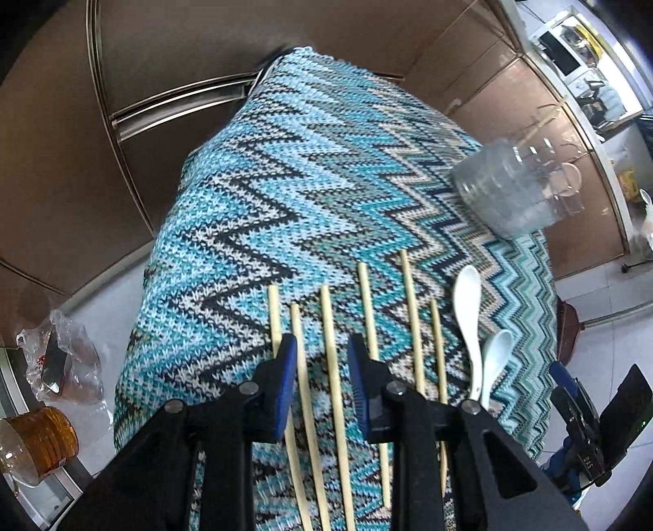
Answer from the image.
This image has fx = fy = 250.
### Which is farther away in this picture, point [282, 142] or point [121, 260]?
point [121, 260]

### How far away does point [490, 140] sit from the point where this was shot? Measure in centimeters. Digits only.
76.7

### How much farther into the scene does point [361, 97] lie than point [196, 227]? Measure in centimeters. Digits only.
10.2

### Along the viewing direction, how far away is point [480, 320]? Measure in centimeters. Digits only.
21.5

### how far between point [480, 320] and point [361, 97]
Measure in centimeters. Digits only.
28.1

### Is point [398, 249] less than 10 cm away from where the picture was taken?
No.

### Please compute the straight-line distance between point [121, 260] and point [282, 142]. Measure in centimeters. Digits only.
46.9

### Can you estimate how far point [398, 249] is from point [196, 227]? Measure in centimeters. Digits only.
14.8

